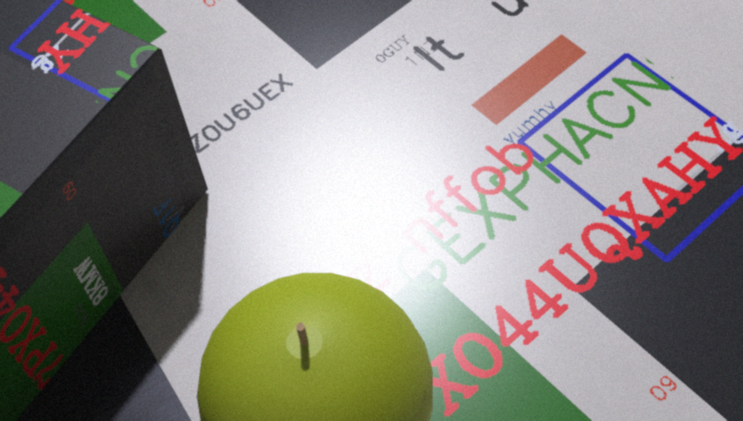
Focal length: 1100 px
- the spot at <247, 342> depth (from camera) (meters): 0.33
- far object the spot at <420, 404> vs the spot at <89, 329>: spot at <89, 329>
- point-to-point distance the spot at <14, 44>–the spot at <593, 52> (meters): 0.23
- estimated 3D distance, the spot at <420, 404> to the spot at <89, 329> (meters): 0.14
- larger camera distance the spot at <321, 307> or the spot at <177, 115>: spot at <177, 115>
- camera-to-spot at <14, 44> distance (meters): 0.37
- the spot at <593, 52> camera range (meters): 0.46
